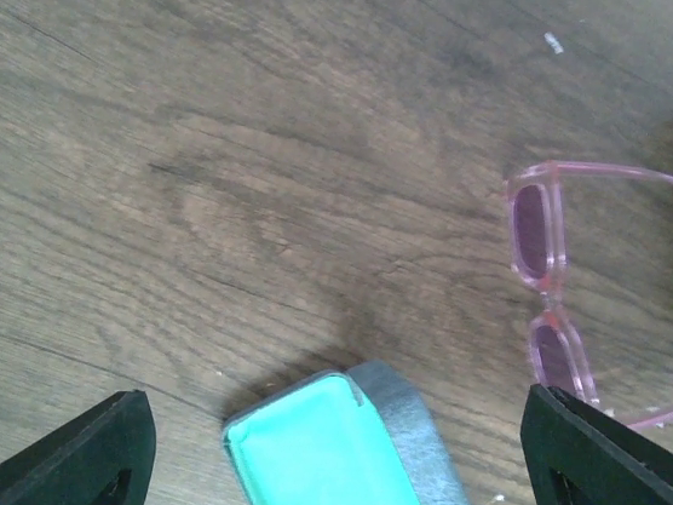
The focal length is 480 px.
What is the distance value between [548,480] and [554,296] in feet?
0.717

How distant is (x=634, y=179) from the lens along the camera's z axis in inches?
11.98

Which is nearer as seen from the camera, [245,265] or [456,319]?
[245,265]

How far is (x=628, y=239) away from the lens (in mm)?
299

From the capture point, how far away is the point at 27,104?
8.69 inches

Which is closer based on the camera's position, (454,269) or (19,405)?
(19,405)

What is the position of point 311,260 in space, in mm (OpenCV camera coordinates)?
(-13, 4, 248)

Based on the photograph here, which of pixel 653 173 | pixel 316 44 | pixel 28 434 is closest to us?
pixel 28 434

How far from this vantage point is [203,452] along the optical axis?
0.748 ft

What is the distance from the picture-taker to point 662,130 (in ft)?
1.028

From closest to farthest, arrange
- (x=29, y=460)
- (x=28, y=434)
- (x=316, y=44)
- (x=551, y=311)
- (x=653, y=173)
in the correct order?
(x=29, y=460), (x=28, y=434), (x=316, y=44), (x=551, y=311), (x=653, y=173)

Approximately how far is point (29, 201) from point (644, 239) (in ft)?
1.153

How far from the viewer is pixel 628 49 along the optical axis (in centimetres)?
31.2

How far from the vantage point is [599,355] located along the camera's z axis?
287mm

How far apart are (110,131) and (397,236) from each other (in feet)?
0.511

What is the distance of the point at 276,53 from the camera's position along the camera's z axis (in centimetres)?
25.2

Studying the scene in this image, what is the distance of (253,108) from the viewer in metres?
0.247

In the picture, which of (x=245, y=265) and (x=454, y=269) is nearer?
(x=245, y=265)

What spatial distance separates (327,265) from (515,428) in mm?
142

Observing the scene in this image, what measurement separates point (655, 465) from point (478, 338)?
212mm

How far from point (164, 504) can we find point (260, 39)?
23.7 centimetres

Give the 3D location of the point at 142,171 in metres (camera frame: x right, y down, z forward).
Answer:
(-0.095, -0.040, 0.231)

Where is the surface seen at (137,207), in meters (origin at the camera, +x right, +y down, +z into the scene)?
(-0.097, -0.022, 0.229)
